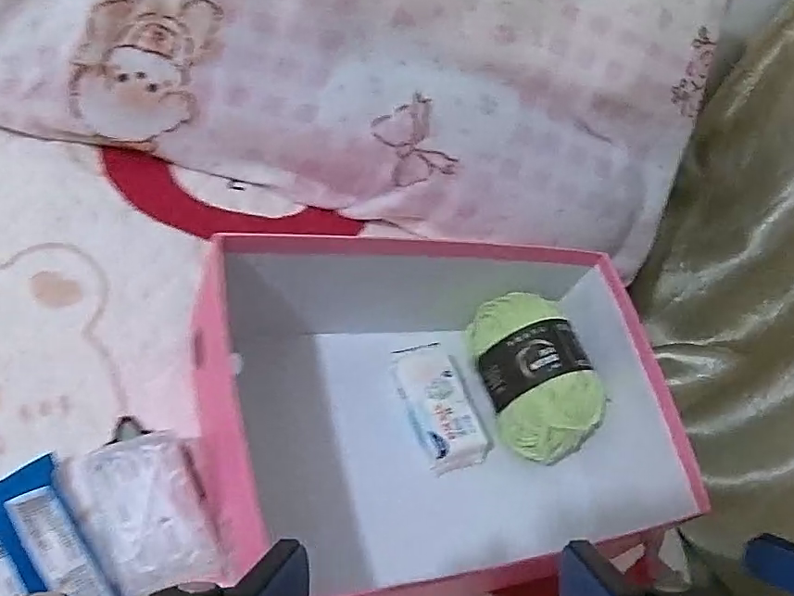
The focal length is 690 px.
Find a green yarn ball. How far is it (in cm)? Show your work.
Location: (537, 375)
Edge pixels: (490, 299), (572, 451)
Size in the image = √((572 - 490)² + (451 - 299)²) = 173 px
True size ≈ 12.2 cm
Depth = focal length · true size / size in the image = 690 · 12.2 / 173 = 48.7 cm
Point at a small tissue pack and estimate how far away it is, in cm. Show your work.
Location: (440, 417)
Edge pixels: (411, 346), (467, 467)
Size in the image = √((467 - 411)² + (467 - 346)²) = 133 px
True size ≈ 9.3 cm
Depth = focal length · true size / size in the image = 690 · 9.3 / 133 = 48.2 cm
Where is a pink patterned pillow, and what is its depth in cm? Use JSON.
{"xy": [318, 26], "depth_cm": 43.2}
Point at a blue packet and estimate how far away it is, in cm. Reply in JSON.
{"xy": [12, 536], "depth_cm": 32.0}
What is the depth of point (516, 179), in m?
0.519
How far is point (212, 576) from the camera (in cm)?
36.6
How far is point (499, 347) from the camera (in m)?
0.478
